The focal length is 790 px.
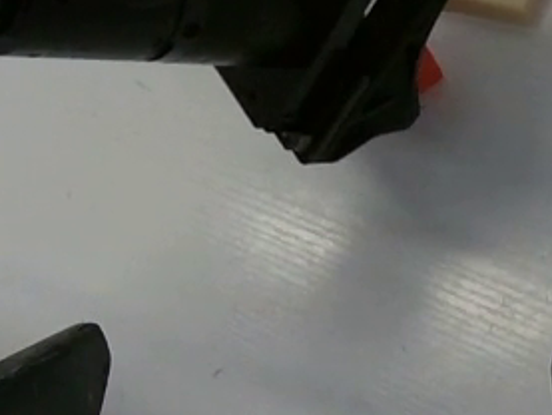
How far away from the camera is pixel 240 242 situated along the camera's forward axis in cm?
41.3

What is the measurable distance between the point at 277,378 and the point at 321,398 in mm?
26

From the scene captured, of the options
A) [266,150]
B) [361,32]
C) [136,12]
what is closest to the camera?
[136,12]

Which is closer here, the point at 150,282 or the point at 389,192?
the point at 389,192

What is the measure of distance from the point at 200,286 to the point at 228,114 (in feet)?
0.313

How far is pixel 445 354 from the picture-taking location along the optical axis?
1.143ft

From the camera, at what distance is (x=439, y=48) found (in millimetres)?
390

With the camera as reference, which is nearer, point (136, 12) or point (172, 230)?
point (136, 12)

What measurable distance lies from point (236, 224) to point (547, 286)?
0.537 ft

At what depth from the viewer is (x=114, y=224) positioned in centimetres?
45.2

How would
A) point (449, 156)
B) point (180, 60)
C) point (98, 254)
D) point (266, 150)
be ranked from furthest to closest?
point (98, 254)
point (266, 150)
point (449, 156)
point (180, 60)

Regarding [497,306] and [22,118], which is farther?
[22,118]

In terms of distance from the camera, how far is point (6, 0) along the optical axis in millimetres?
214

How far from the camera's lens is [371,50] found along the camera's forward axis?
28.7 centimetres

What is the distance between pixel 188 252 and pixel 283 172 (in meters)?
0.067

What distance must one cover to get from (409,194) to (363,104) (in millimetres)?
79

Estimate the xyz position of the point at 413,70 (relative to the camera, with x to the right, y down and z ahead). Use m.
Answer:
(0.057, -0.056, 0.322)

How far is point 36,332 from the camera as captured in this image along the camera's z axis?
1.498 ft

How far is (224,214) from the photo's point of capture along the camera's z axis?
16.58 inches

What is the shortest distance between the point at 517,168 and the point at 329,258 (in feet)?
0.329

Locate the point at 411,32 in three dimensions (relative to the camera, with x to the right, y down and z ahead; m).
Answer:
(0.050, -0.063, 0.285)

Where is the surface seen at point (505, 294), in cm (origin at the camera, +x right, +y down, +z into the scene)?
(10.3, 3.9, 34.3)

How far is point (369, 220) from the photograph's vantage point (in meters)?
0.383
